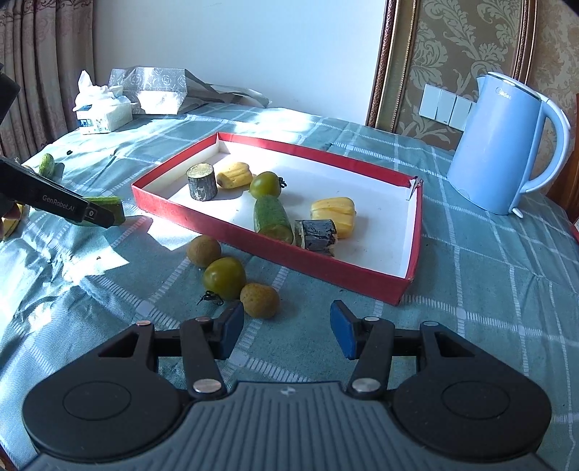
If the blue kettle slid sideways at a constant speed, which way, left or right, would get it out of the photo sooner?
right
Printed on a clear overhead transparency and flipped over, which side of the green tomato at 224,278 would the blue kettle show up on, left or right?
left
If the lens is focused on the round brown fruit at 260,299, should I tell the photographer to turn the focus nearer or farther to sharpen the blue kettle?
farther
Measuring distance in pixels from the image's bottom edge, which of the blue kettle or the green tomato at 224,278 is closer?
the green tomato
